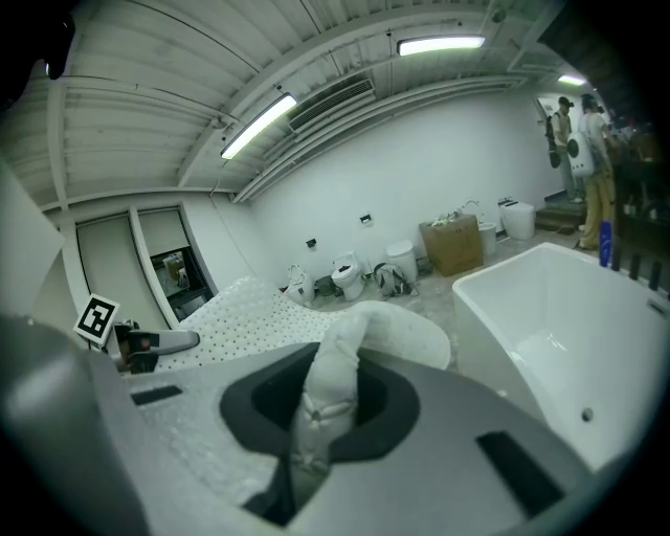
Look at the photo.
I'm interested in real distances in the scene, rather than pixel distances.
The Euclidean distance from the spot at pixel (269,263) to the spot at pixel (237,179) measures 1.87 metres.
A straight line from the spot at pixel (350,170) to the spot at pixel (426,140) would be 1.39 metres long.
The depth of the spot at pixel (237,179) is 2.69 metres.
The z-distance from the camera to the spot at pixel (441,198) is 2.12 metres.
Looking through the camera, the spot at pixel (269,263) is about 3.34 metres away.
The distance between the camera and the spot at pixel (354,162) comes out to 2.40 metres.
